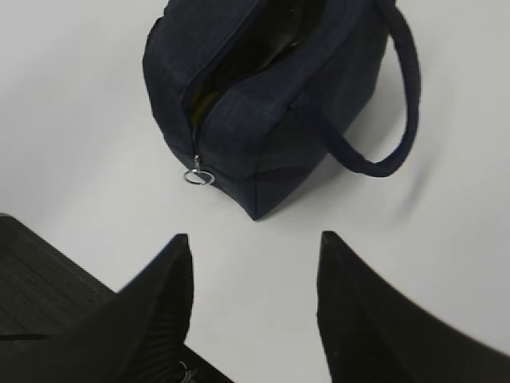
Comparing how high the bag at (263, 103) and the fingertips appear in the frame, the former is higher.
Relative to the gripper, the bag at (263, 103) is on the right.
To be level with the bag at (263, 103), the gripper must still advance 17 centimetres.
